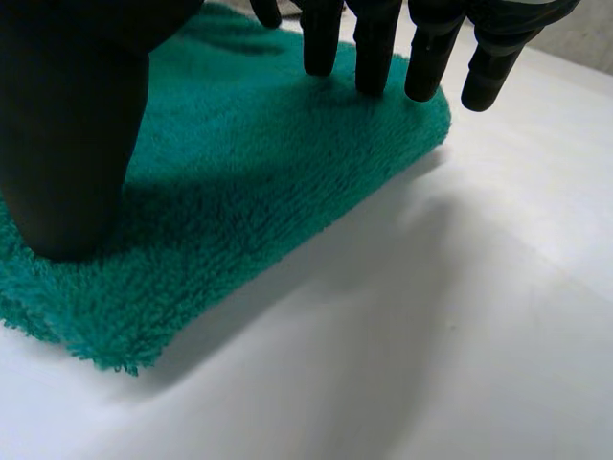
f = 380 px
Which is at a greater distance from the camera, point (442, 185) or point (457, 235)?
Point (442, 185)
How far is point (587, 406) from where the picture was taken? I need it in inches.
Approximately 4.8 inches
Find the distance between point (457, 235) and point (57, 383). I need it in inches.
Approximately 6.6 inches
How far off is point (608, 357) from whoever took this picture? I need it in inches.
Approximately 5.4 inches
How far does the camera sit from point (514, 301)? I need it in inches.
Approximately 6.0 inches
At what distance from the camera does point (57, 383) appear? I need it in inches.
Approximately 4.5 inches
